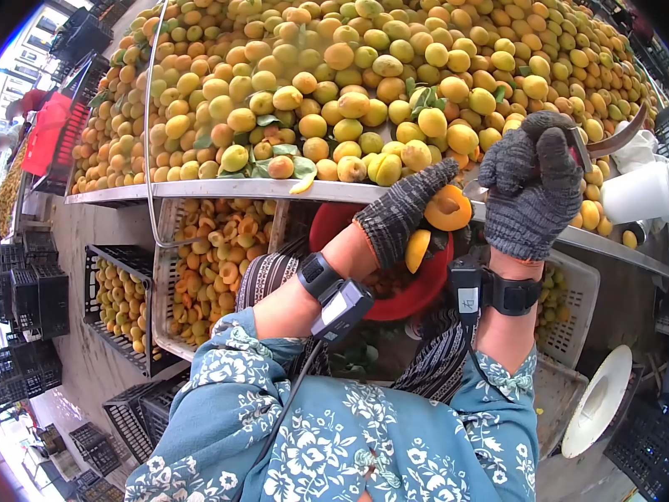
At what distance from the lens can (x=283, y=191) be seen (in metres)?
0.339

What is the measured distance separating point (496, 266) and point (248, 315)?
26.8cm

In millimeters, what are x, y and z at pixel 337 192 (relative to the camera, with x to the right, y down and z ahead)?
(3, -78, 336)

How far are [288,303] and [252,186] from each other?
17.8 centimetres

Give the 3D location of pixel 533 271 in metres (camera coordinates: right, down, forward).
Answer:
(0.173, 0.015, 0.175)

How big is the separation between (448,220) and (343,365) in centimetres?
65.2

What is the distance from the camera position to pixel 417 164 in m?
0.303

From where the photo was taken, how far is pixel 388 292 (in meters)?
0.602

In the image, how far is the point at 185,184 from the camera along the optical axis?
1.187ft

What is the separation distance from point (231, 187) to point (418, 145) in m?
0.266

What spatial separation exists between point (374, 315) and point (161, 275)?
567 mm

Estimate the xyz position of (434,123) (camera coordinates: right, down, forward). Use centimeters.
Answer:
(13.4, -17.5, 30.2)

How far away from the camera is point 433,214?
253 mm

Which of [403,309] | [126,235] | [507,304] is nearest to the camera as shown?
[507,304]

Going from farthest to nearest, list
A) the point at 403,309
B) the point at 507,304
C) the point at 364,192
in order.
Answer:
the point at 403,309 > the point at 364,192 > the point at 507,304

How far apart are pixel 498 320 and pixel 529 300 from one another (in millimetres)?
43

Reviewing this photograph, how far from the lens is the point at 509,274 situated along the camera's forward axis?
0.194 meters

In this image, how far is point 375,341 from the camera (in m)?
0.757

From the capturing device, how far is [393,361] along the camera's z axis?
780 millimetres

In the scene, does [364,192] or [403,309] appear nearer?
[364,192]

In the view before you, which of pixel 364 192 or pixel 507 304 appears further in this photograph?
pixel 364 192

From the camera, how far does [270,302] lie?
281 mm
